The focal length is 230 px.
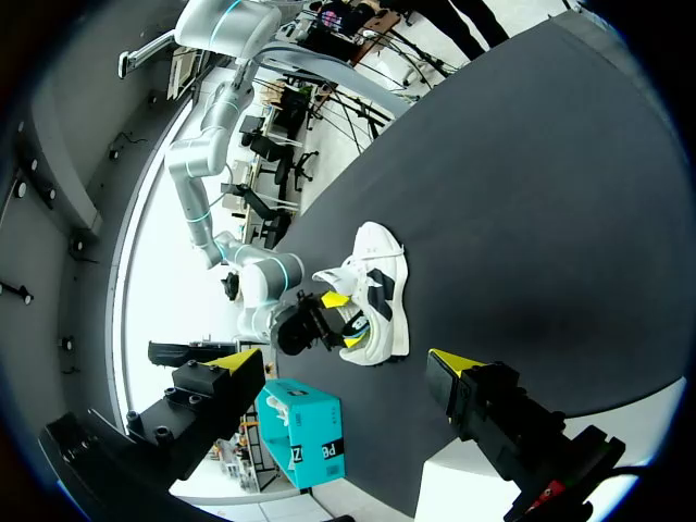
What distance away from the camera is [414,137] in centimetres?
45.0

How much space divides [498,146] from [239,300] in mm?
3379

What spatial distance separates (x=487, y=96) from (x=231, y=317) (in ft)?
11.286

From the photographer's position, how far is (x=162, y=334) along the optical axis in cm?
233.5

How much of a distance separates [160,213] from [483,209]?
3.958 metres

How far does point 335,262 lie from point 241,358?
585mm

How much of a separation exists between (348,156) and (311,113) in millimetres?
1962

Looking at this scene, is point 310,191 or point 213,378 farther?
point 310,191

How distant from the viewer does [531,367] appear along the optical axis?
0.212 m

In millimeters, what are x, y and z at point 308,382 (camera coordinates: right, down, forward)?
(-134, 413, 741)

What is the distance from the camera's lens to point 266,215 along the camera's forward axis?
7.928ft

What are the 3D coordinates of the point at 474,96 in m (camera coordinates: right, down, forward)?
(0.258, -0.342, 0.310)

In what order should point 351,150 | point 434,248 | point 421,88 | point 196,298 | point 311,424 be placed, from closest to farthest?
point 434,248 < point 311,424 < point 421,88 < point 351,150 < point 196,298

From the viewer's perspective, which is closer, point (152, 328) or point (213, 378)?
point (213, 378)

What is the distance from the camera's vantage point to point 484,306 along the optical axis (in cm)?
29.6

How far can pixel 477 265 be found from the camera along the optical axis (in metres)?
0.314

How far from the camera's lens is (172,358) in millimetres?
1659

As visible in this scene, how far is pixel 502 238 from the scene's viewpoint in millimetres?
281

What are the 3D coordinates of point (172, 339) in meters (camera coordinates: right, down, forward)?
(-2.403, 1.013, 2.396)

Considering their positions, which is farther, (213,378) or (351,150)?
(351,150)

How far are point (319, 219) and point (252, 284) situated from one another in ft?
1.233

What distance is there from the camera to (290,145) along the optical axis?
3.990 m

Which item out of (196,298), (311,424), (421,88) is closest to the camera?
(311,424)
